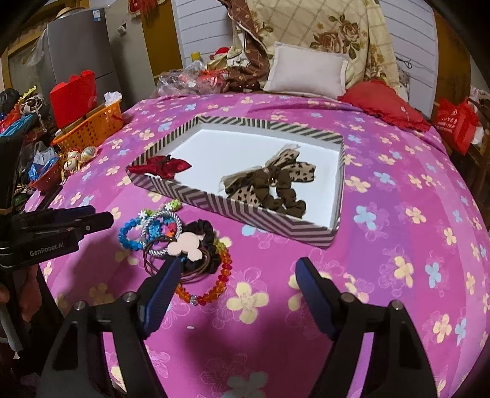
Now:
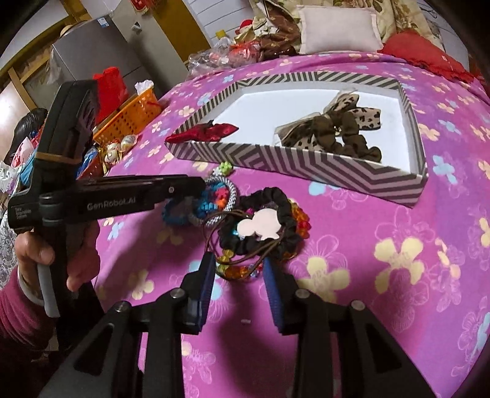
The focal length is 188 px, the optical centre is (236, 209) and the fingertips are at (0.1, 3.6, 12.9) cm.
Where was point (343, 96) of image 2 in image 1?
[286, 151]
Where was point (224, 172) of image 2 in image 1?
[174, 208]
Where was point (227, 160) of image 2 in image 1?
[178, 197]
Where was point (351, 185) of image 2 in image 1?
[275, 231]
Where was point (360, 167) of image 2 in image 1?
[282, 219]
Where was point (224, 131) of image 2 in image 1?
[179, 167]
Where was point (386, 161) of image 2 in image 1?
[308, 212]
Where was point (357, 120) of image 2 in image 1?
[292, 174]
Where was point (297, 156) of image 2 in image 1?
[235, 205]
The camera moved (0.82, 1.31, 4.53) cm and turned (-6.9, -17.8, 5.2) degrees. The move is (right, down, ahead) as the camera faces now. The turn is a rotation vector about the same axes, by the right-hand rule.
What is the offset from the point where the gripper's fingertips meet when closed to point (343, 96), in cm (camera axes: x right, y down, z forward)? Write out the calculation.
In image 1: (286, 151)
Lens distortion: too large to triangulate
Depth by eye ≈ 16.3 cm
Right of the camera ≈ 12.5 cm
Down from the camera ≈ -13.2 cm
Offset = (right, down, depth) − fingertips = (12.5, -13.2, 16.3) − (0.1, 3.6, 12.9) = (12.4, -16.8, 3.4) cm
If I closed now, would that point be between the fingertips? no
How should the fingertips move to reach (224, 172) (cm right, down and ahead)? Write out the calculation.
In image 1: (174, 208)
Lens distortion: small
With the camera's turn undone = (174, 208) rotated by (6.9, 17.8, -5.2) degrees = (233, 189)
Disparity in y = 189 − 172 = 17 px
Pixels from centre = 189 − 209 = -20 px
Depth = (focal length × move down − pixels from centre × move ahead) / disparity = (188 × 1.31 − (-20) × 4.53) / 17 = (246.28 − (-90.6)) / 17 = 336.88 / 17 = 19.8 cm
Right of the camera = (x − centre x) × depth / focal length = (224 − 236) × 19.8 / 188 = -1.3 cm
Down from the camera = (y − centre y) × depth / focal length = (172 − 209) × 19.8 / 188 = -3.9 cm
Offset = (right, down, depth) − fingertips = (-1.3, -3.9, 19.8) − (0.1, 3.6, 12.9) = (-1.4, -7.5, 6.9) cm
If I closed now, would that point be between the fingertips? no
